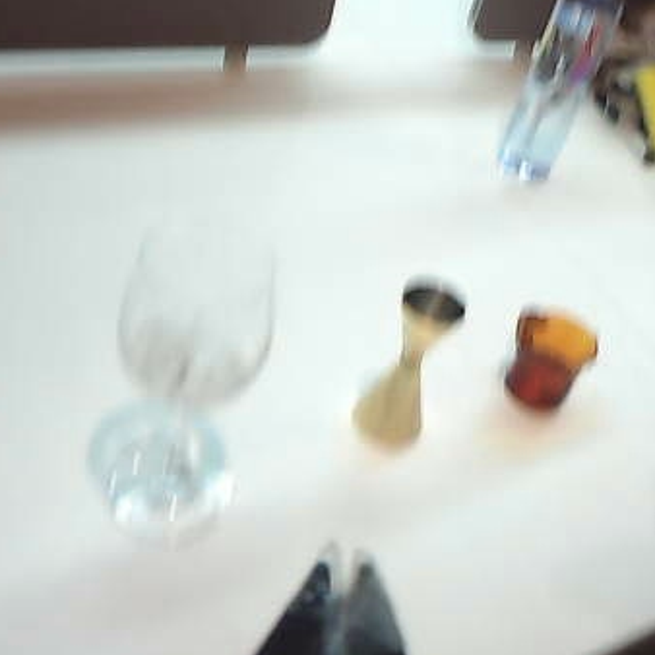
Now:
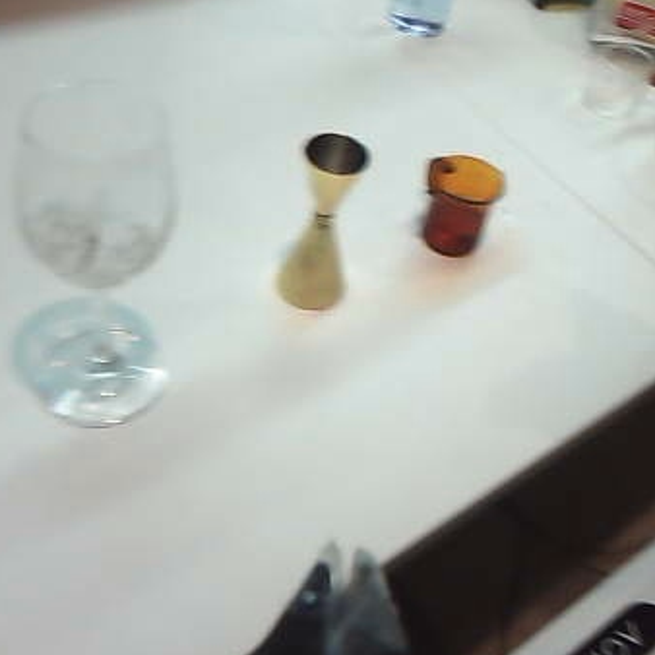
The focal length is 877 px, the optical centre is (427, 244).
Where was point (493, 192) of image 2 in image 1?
[584, 352]
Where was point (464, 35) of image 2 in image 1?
[570, 184]
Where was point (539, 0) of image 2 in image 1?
[648, 156]
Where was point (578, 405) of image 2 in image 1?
[651, 600]
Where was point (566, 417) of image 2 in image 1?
[638, 611]
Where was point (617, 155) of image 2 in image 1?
out of view
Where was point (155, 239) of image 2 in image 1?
[250, 366]
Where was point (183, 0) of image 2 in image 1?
[304, 118]
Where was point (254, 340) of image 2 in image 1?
[324, 473]
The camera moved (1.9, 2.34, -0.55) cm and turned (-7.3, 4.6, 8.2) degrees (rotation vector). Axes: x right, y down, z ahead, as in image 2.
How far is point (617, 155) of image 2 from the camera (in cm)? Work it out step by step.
Same point in image 1: out of view, so can't triangulate
Estimated depth: about 85.3 cm
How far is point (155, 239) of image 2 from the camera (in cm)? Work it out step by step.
Same point in image 1: (250, 366)
Lens distortion: small
With the camera's turn undone = (250, 366) rotated by (7.3, -4.6, -8.2) degrees = (190, 284)
Parallax in y = 284 - 239 = 45 px
Pixels from centre = 284 - 244 = 40 px
Depth = (focal length * move down - pixels from centre * move ahead) / parallax = (877 * 2.34 - 40 * (-0.55)) / 45 = (2052.18 - (-22)) / 45 = 2074.18 / 45 = 46.1 cm
